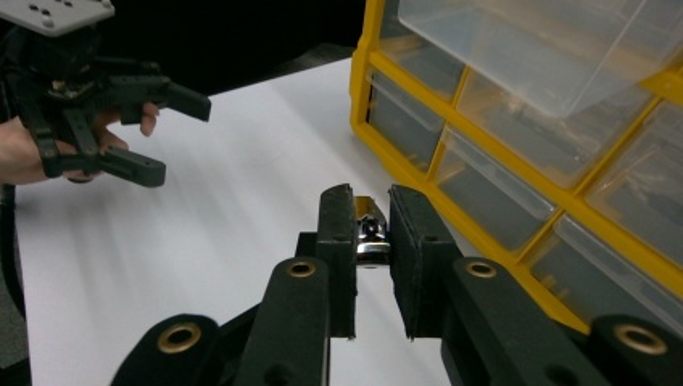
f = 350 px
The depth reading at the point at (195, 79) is 146.6cm.
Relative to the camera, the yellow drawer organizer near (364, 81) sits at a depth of 40.2cm.
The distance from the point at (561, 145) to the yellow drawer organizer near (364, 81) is 22.3cm.
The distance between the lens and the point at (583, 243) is 25.0cm.
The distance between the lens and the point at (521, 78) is 16.1cm.
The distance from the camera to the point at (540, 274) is 30.5cm.
